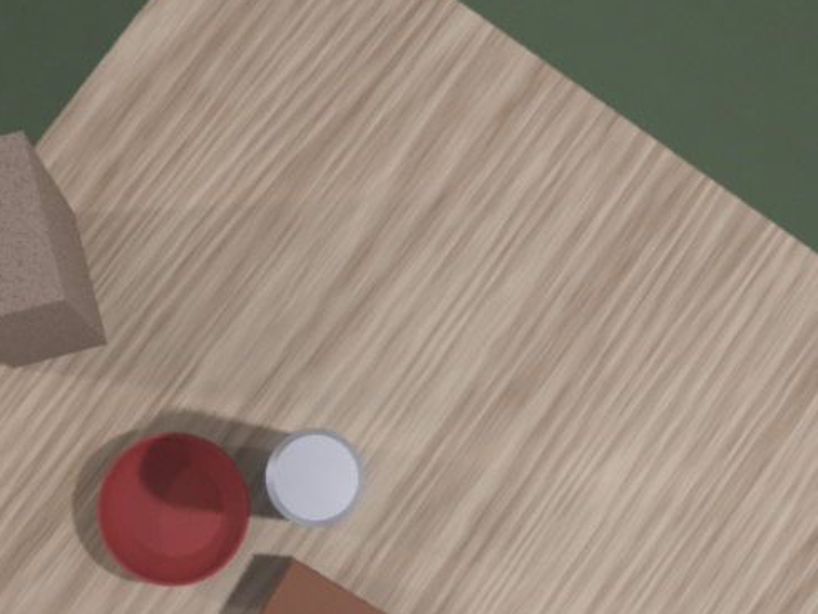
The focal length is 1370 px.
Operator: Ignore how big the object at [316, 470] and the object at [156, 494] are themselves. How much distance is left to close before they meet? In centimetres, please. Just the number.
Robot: 1.0
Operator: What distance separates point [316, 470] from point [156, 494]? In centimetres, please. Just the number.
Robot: 16.0
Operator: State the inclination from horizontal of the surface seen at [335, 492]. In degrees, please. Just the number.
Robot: 0
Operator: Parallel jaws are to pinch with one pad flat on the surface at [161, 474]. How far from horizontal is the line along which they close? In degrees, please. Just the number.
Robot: 89
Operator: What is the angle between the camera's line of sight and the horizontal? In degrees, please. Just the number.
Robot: 80
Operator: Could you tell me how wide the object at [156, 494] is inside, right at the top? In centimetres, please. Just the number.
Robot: 8.9
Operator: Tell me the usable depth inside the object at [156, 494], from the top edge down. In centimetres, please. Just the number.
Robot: 2.2
